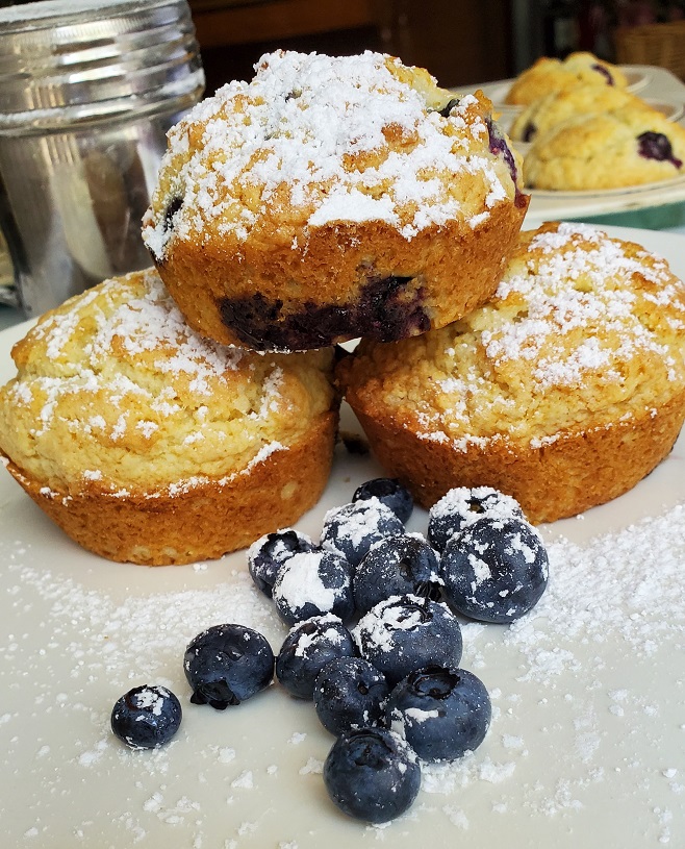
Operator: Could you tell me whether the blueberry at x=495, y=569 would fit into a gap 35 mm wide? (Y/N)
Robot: Y
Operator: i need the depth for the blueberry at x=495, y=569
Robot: 0.200 m.
